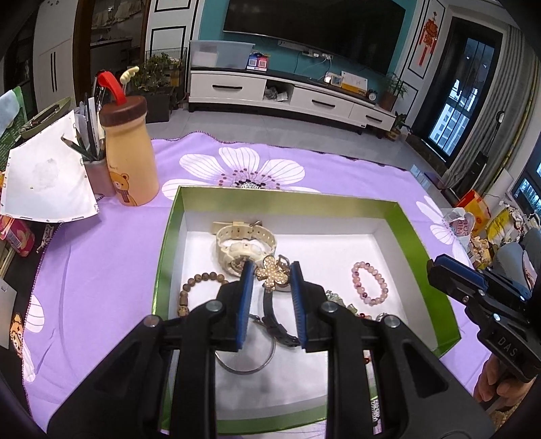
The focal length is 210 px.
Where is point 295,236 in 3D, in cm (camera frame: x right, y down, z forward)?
(3.3, 2.9, 26.7)

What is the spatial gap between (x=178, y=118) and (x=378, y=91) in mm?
2062

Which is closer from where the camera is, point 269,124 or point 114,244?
point 114,244

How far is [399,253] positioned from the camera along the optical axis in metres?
0.240

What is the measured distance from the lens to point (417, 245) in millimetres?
209

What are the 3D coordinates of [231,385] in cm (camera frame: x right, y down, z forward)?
(-3.4, 15.1, 13.5)

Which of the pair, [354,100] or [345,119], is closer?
[354,100]

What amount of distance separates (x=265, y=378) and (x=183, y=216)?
18.3 cm

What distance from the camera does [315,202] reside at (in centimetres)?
22.9

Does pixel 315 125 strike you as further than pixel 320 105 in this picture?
Yes

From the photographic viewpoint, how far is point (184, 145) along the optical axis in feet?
1.161

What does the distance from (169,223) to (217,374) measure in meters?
0.141

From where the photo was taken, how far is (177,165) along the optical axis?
1.055ft

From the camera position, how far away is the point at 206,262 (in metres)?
0.217

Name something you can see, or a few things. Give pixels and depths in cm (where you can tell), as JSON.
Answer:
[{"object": "green box", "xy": [171, 236], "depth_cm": 16.3}, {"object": "chunky cream watch", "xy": [243, 243]}, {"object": "sparkly butterfly watch", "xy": [272, 275], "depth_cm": 12.3}]

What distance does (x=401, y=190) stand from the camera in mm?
429

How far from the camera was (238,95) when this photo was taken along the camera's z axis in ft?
4.806

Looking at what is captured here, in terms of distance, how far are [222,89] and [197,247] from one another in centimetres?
158.1
